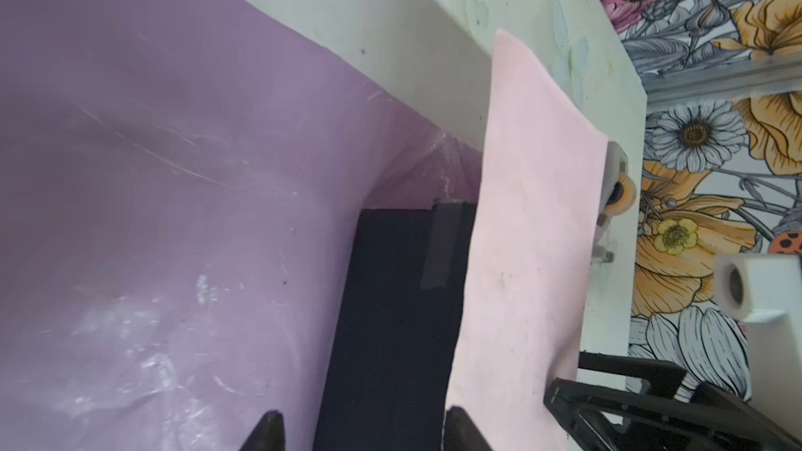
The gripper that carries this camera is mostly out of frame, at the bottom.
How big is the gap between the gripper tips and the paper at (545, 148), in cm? 14.5 cm
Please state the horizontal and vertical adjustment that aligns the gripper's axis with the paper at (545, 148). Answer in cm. right: 8.7 cm, up: 3.8 cm
